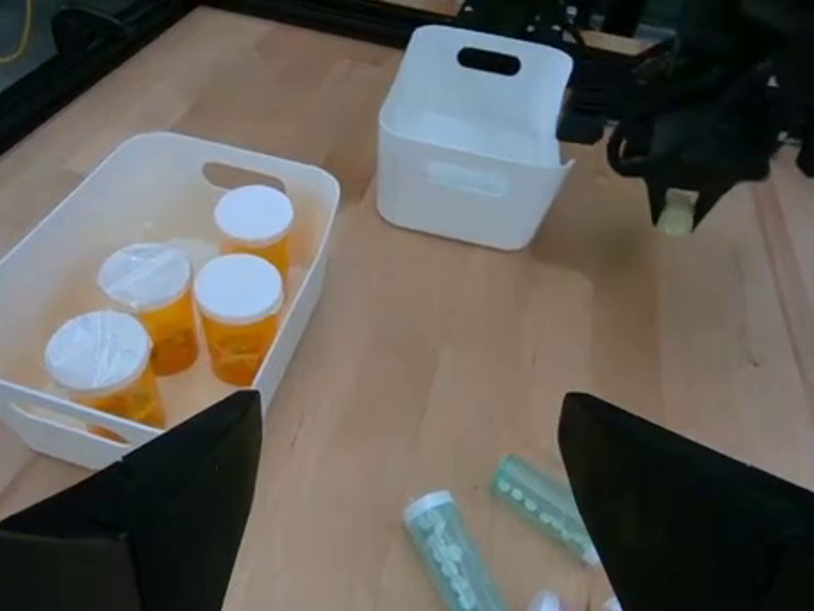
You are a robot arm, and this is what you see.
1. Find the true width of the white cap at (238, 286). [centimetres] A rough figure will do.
4 centimetres.
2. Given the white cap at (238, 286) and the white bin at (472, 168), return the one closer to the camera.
The white cap.
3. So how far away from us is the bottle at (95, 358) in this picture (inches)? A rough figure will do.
10 inches.
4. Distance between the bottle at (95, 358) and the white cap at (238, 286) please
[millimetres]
76 millimetres.
